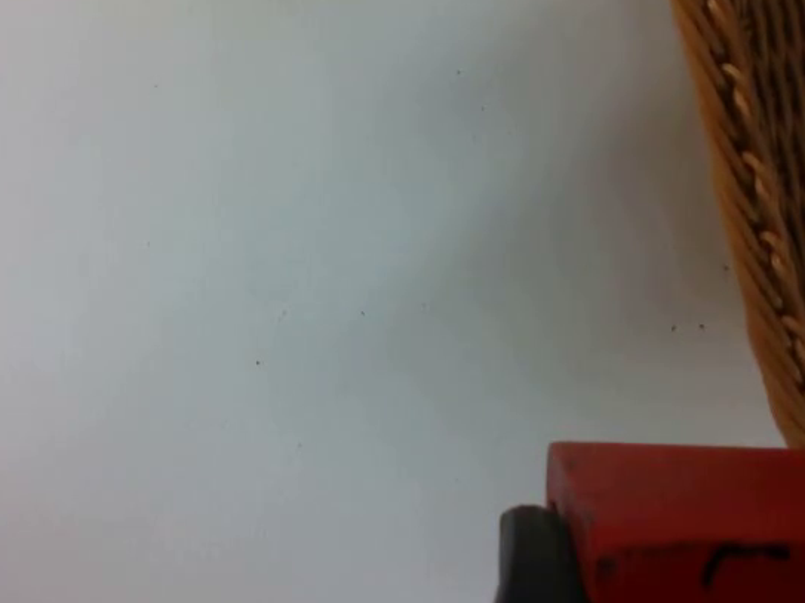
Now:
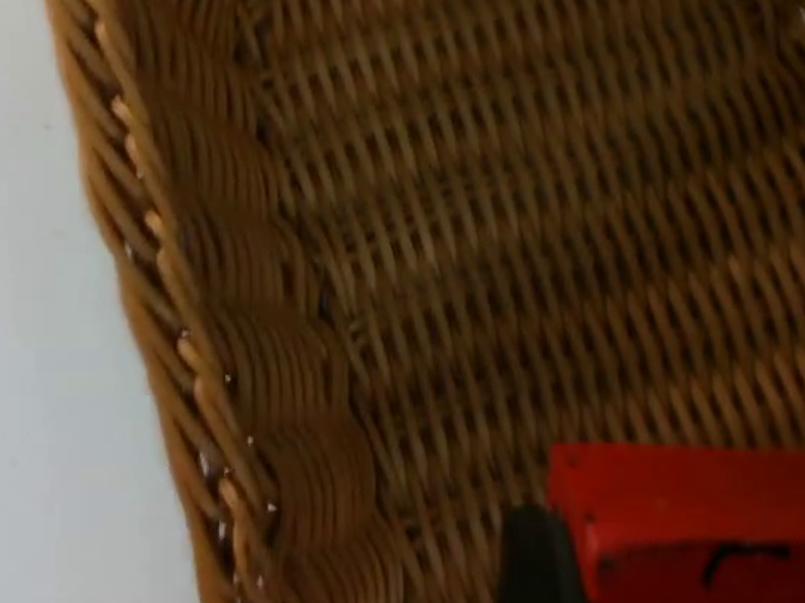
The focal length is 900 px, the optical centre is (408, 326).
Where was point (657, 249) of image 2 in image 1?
out of view
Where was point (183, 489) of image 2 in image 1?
[701, 64]
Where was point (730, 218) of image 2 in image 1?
out of view
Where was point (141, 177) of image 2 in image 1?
out of view
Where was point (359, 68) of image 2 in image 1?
out of view
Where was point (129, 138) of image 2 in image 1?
out of view
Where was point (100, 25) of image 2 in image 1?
out of view
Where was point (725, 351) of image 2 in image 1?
out of view
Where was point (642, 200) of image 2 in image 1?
out of view
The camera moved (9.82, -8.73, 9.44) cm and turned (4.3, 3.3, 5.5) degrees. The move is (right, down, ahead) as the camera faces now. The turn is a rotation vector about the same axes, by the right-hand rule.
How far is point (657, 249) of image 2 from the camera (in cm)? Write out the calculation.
In image 1: out of view, so can't triangulate
Depth ≈ 22.7 cm
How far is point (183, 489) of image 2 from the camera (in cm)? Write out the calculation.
In image 1: (701, 64)
Lens distortion: small
With the camera's turn undone = (701, 64) rotated by (-4.3, -3.3, -5.5) degrees = (617, 116)
Parallax in x = 617 - 183 = 434 px
Pixels from centre = 617 - 408 = 209 px
Depth = (focal length * move right - pixels from centre * move ahead) / parallax = (900 * 9.82 - 209 * 9.44) / 434 = (8838 - 1972.96) / 434 = 6865.04 / 434 = 15.8 cm
